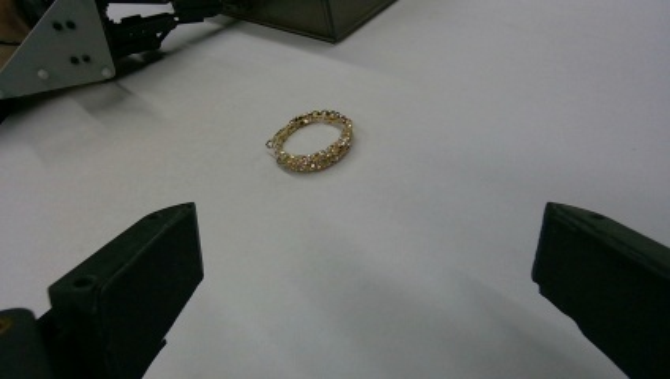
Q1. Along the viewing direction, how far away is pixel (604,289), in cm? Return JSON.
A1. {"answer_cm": 7.0}

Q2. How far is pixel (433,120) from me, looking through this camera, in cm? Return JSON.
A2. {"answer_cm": 18.4}

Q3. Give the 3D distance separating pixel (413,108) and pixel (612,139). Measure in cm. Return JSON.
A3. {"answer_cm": 9.3}

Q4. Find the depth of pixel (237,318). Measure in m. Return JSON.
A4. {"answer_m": 0.133}

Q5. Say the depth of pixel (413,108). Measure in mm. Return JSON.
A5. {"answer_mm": 194}

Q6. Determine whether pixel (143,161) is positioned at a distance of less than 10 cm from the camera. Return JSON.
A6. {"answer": false}

